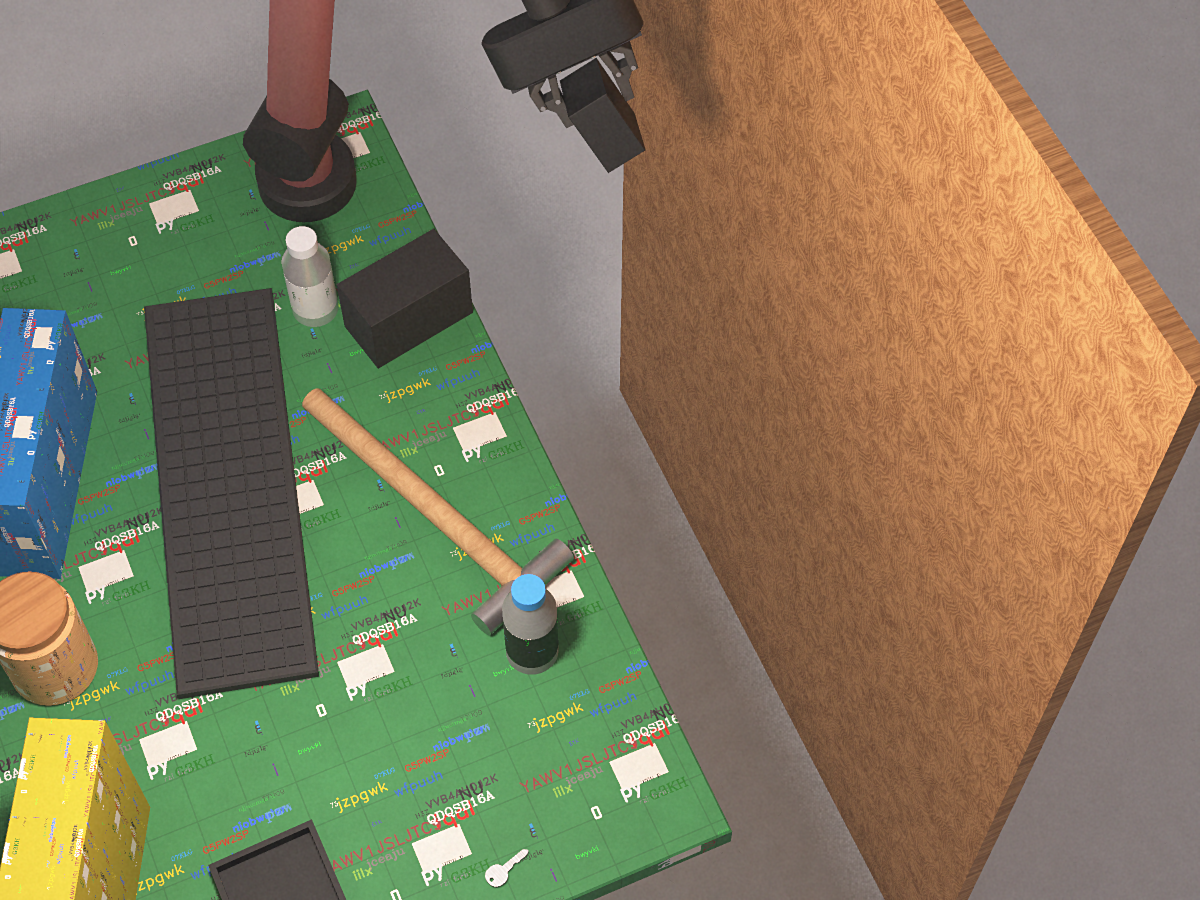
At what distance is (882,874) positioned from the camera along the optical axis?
8.813ft

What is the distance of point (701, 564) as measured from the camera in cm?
296.2

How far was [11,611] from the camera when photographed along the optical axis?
1846 millimetres

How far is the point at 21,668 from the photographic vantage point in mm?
1861

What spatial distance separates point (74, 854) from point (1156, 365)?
907mm

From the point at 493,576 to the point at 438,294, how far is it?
29.6 centimetres

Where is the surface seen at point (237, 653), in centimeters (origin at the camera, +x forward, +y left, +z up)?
(194.6, 33.5, -18.8)

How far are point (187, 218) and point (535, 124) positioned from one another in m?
1.217

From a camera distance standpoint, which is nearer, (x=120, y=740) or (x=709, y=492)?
(x=120, y=740)

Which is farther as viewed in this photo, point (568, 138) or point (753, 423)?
point (568, 138)

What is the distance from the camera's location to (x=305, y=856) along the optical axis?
186.3 cm

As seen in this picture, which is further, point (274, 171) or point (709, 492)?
point (709, 492)

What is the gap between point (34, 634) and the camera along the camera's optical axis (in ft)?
6.020

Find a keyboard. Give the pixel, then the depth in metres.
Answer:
(228,496), 2.031 metres

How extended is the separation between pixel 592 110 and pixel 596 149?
0.039 meters

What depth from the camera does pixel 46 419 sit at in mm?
1932

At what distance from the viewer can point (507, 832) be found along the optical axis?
1878 mm

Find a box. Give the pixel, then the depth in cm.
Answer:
(40, 437), 191.6 cm

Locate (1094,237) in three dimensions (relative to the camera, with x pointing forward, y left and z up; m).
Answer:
(1.511, -0.355, 0.152)
